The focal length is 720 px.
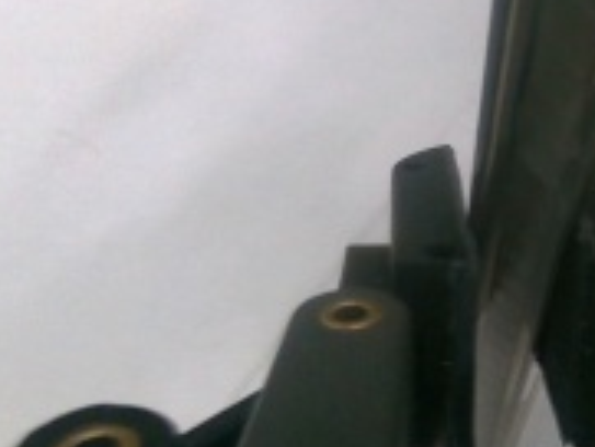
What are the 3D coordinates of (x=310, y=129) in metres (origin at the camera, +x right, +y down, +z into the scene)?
(0.007, -0.038, 0.297)

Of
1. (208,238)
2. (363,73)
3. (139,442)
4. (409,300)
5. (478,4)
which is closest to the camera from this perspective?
(139,442)

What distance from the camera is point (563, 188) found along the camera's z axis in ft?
0.27

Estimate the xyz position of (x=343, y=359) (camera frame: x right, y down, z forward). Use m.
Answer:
(0.005, 0.014, 0.073)

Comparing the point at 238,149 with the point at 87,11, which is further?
the point at 87,11

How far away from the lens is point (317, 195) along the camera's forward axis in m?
0.28

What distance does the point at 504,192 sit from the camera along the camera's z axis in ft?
0.28

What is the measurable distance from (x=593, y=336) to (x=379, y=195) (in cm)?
20.4

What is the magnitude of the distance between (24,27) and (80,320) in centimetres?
13.2

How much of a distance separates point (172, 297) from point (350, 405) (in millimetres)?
187

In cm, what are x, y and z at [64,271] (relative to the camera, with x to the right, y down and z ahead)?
(-7.3, 1.6, 25.0)

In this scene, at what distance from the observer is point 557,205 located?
83mm

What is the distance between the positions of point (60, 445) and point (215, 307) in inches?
7.09

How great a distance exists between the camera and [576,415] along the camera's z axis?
0.09 meters

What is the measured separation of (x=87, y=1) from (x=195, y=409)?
184mm

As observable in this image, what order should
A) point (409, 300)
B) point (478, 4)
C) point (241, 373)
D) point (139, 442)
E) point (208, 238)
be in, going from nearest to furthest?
point (139, 442)
point (409, 300)
point (241, 373)
point (208, 238)
point (478, 4)

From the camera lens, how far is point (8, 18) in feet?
1.02

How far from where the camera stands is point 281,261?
0.26 meters

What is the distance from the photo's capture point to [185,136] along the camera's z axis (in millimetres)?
288

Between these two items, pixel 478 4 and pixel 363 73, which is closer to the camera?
pixel 363 73

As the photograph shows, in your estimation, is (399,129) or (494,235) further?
(399,129)

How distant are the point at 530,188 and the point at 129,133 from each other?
223 mm

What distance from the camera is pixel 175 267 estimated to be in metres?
0.26
